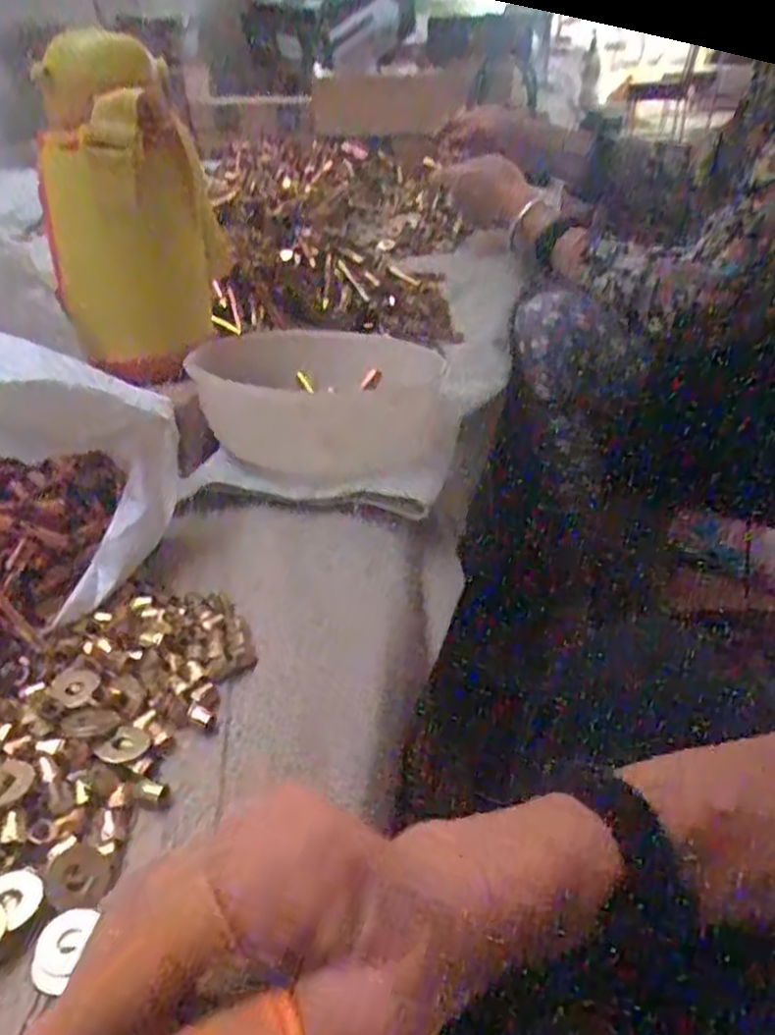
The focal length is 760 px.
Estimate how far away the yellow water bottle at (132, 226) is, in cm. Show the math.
Opposite edges: (94, 26), (161, 384)
True size ≈ 21.6 cm
Apparent size = √((161 - 94)² + (384 - 26)²) = 364 px
Distance = focal length · true size / apparent size = 760 · 21.6 / 364 = 45.1 cm
